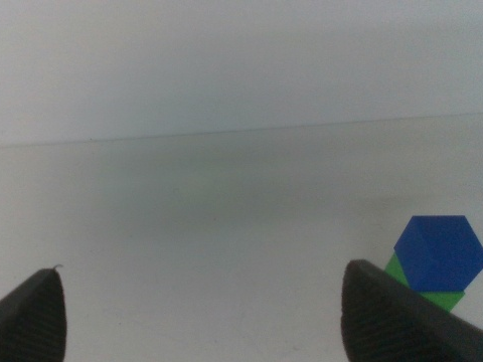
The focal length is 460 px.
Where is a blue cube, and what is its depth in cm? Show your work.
Location: (440, 250)
Edge pixels: (442, 216), (442, 291)
Size in pixels = 291 − 216 = 75 px
True size ≈ 6.8 cm
Distance = focal length × true size ÷ size in pixels = 460 × 6.8 ÷ 75 = 41.7 cm
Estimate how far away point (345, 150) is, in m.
0.702
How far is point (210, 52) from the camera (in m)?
0.614
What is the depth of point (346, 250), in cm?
57.4
